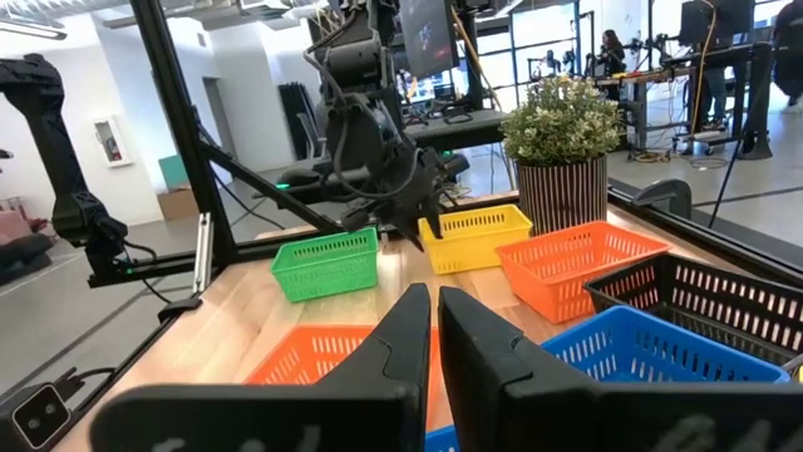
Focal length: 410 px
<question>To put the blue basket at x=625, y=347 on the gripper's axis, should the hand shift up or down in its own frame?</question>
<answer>Down</answer>
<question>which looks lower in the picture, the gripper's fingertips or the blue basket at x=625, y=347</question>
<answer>The blue basket at x=625, y=347</answer>
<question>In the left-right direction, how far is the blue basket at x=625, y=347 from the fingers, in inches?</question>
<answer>6.5 inches to the right</answer>
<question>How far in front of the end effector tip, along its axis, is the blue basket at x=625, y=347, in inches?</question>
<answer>About 6.8 inches</answer>
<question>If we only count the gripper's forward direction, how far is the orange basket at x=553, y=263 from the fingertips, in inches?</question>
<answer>About 14.0 inches</answer>
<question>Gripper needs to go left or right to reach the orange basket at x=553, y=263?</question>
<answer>Right</answer>
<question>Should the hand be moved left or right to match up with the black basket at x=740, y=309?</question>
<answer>Right</answer>
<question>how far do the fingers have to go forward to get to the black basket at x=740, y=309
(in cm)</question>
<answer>About 20.7 centimetres</answer>
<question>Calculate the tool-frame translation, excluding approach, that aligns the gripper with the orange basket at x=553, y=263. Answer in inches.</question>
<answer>6.8 inches to the right and 6.2 inches down</answer>
